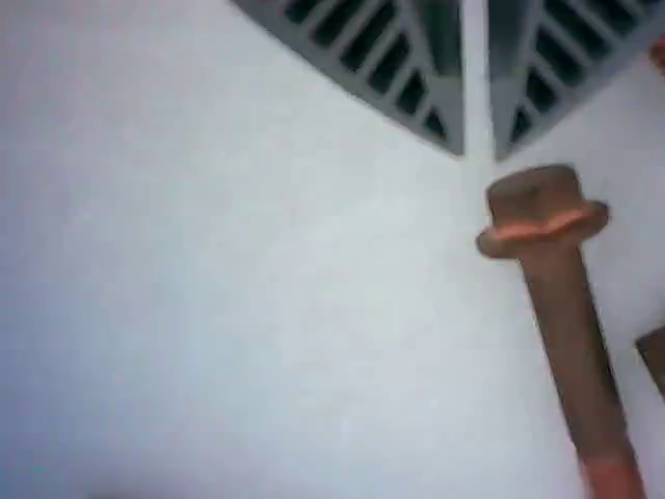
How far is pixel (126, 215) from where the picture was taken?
About 16 cm

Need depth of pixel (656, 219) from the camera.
About 17 cm

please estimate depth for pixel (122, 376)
About 15 cm

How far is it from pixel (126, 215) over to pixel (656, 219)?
About 18 cm

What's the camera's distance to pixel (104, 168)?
About 16 cm

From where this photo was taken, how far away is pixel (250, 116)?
About 17 cm

